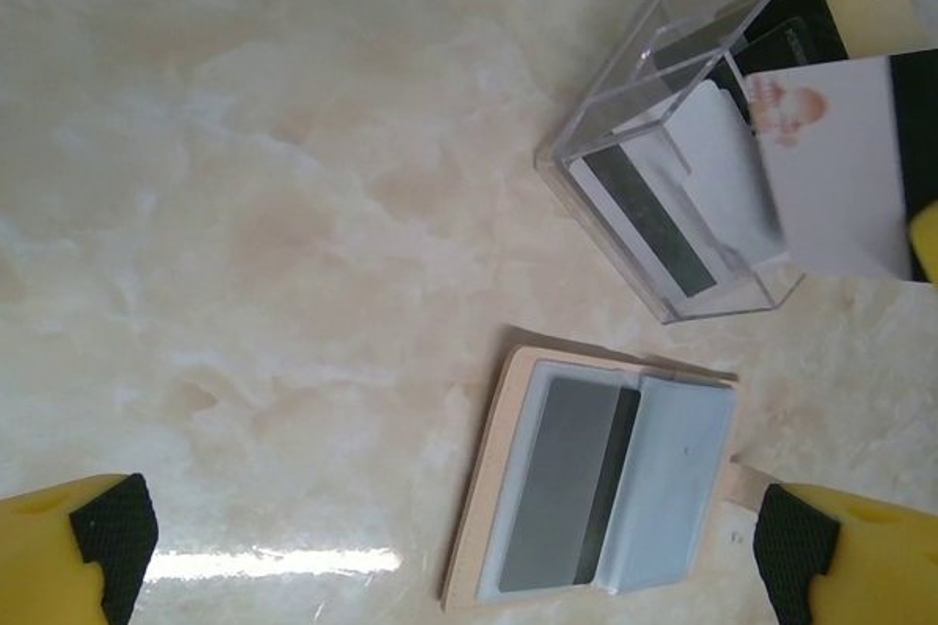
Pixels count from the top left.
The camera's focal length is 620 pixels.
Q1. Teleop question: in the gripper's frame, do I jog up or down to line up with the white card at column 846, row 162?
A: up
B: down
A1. A

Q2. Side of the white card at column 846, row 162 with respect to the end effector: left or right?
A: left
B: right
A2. B

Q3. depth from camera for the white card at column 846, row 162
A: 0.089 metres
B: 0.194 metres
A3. B

